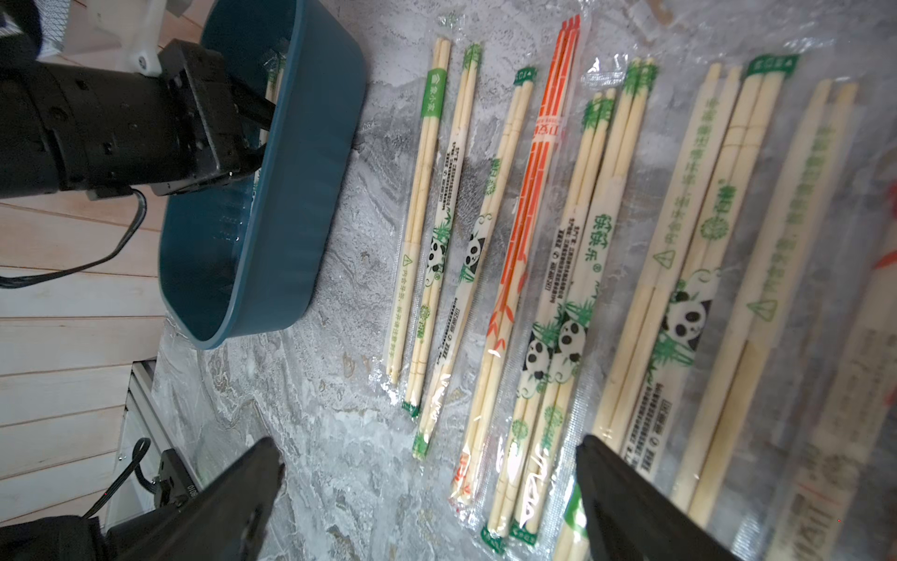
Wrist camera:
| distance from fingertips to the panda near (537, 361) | 7 centimetres |
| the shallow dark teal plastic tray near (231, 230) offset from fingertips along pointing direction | 24 centimetres |
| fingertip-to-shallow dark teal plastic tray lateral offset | left: 20 centimetres |
